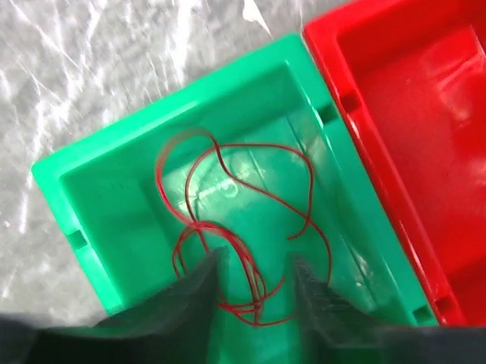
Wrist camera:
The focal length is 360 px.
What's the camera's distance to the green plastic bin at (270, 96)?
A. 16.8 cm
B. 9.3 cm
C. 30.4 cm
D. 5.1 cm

A. 16.8 cm

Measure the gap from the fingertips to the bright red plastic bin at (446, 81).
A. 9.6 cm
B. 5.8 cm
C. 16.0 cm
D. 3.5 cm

C. 16.0 cm

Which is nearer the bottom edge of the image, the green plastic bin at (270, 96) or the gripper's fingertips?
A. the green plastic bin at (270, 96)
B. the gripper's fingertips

B. the gripper's fingertips

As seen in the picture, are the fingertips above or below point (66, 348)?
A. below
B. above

B. above

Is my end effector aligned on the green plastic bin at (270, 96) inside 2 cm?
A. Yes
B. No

B. No

